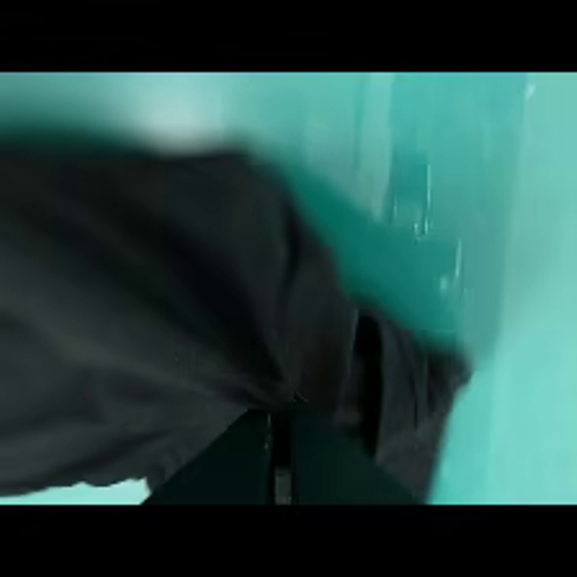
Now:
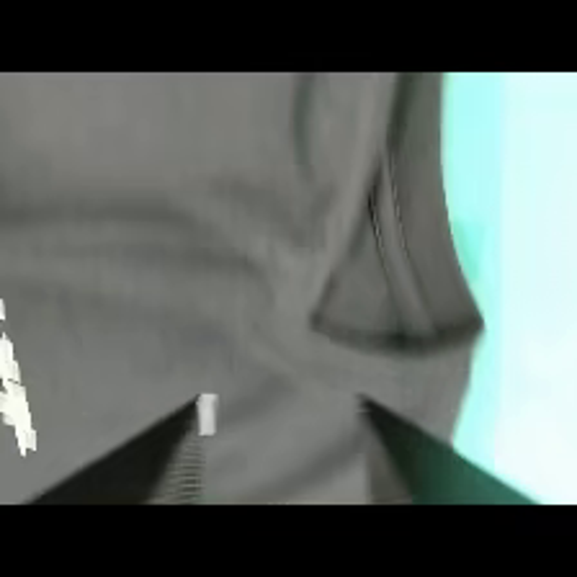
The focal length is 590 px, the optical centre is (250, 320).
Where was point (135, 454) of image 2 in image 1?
on the gripper
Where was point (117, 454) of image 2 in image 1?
on the gripper
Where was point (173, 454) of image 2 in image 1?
on the gripper
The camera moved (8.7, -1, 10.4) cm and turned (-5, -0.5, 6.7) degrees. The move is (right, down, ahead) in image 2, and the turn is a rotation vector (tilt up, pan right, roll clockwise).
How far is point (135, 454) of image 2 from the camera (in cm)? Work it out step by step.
In image 1: it moves with the camera, so can't triangulate
Depth ≈ 12.5 cm
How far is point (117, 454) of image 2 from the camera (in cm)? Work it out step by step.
In image 1: it moves with the camera, so can't triangulate
Depth ≈ 12.6 cm
